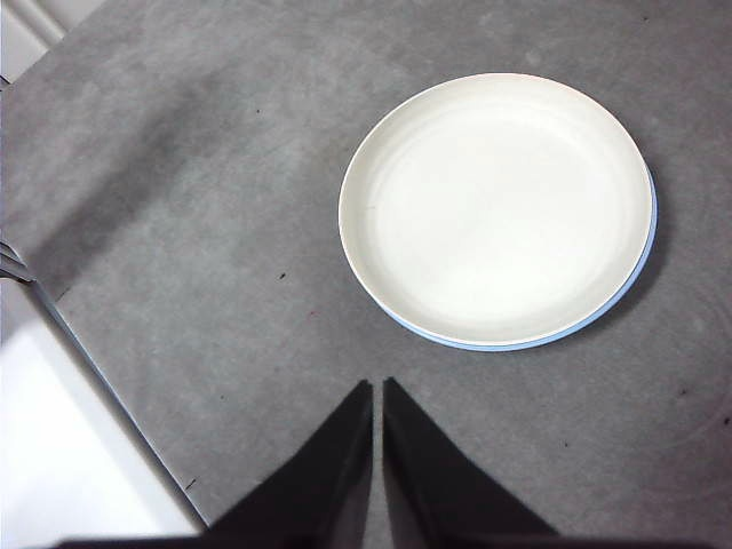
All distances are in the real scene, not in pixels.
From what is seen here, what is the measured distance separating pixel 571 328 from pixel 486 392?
65 millimetres

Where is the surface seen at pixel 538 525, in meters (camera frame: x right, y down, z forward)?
(0.022, 0.033, 0.068)

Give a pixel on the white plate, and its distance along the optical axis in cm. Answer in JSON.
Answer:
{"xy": [496, 206], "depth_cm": 36.7}

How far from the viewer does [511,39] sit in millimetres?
442

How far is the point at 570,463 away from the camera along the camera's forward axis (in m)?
0.293

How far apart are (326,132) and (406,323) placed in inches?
8.23

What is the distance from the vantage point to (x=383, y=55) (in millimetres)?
474

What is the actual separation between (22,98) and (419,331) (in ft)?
1.886

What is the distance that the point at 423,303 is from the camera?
34.7cm

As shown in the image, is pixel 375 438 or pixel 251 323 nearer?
pixel 375 438

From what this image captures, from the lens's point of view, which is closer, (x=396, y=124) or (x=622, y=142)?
(x=622, y=142)

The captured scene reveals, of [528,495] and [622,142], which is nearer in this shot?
[528,495]

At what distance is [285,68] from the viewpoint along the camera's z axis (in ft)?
1.649

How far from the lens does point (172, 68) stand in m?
0.550

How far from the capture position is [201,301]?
413 millimetres

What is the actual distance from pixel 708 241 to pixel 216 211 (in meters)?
0.370

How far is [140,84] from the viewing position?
21.78 inches

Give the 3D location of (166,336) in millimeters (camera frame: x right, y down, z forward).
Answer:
(-164, 50, 407)

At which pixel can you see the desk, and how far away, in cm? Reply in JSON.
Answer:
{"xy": [184, 230], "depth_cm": 44.9}
